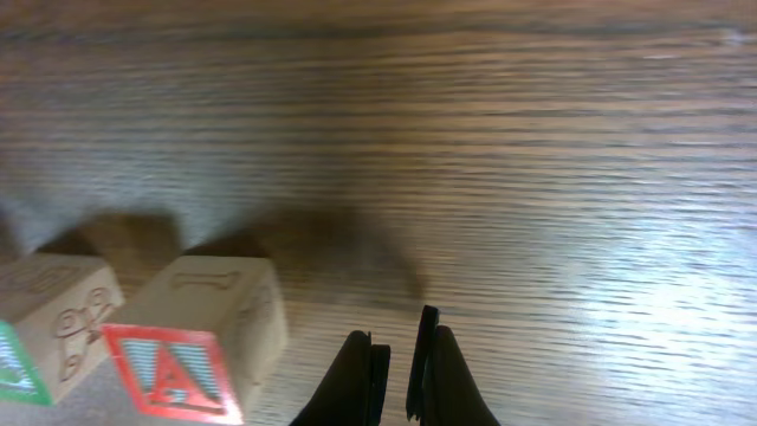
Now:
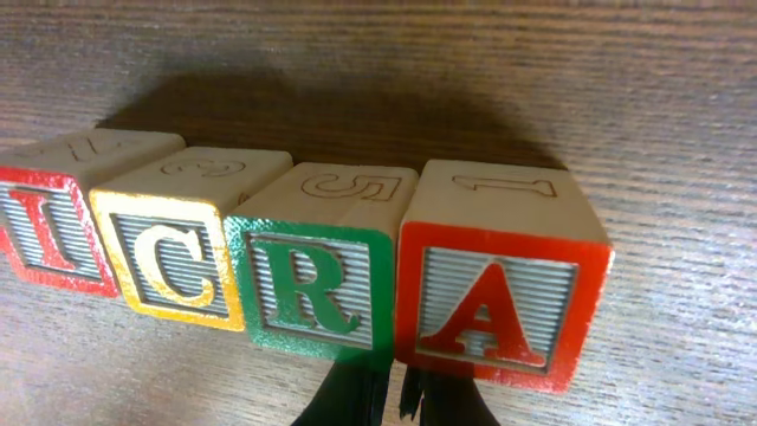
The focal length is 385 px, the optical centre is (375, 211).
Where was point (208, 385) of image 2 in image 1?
out of view
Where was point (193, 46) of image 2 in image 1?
out of view
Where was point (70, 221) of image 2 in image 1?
out of view
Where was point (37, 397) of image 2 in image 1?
out of view
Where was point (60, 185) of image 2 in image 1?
out of view
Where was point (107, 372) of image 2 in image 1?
out of view
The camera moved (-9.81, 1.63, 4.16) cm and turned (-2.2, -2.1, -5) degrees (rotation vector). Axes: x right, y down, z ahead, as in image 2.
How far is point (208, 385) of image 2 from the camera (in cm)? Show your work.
In image 1: out of view, so can't triangulate
Estimated depth ≈ 14.3 cm
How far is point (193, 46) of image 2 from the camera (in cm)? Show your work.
In image 1: out of view, so can't triangulate
Estimated depth ≈ 8.8 cm
